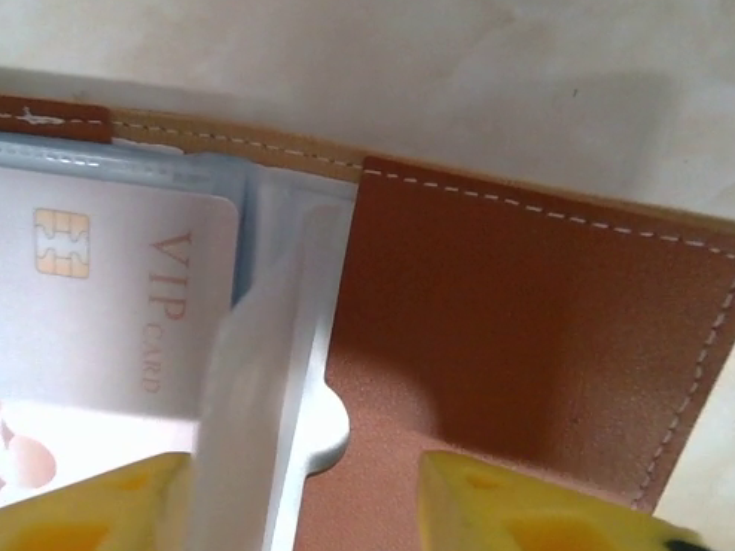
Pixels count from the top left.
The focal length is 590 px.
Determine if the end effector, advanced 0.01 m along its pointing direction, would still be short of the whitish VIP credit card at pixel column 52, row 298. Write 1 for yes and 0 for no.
1
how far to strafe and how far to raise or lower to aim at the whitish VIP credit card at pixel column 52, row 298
Left by 0.045 m, up by 0.021 m.
